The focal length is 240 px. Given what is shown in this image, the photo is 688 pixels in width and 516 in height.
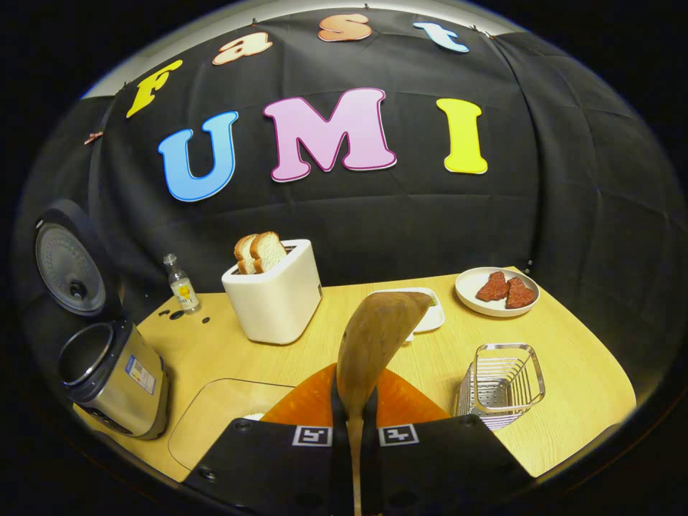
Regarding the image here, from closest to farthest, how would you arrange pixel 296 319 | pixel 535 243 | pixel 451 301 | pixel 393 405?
1. pixel 393 405
2. pixel 296 319
3. pixel 451 301
4. pixel 535 243

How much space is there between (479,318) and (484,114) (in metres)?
0.744

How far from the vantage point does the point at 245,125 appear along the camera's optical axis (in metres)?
0.542

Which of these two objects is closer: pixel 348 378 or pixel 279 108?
pixel 348 378

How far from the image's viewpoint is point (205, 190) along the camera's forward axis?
1.977ft

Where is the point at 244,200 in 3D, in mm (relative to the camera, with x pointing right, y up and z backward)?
(-295, 195, -622)

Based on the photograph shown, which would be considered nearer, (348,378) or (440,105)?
(348,378)

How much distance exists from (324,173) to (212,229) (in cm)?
40.1

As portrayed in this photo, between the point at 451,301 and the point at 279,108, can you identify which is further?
the point at 279,108

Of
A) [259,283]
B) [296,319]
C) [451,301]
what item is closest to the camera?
[259,283]

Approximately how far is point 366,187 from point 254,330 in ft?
1.636

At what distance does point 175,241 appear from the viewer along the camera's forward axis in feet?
2.114

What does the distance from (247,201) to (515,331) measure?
0.754 metres

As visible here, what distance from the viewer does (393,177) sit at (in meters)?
0.611

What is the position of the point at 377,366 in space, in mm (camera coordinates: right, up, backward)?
(14, -54, -91)

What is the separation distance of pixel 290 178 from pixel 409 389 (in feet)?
2.088

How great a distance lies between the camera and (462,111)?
0.530 m

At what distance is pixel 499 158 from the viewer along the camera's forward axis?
1.907 feet

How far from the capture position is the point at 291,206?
24.94 inches

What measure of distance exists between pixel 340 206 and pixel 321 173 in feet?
0.404

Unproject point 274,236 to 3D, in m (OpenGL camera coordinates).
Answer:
(-0.136, 0.049, -0.433)

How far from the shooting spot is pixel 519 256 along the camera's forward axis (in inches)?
27.72

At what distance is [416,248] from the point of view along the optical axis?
683 millimetres
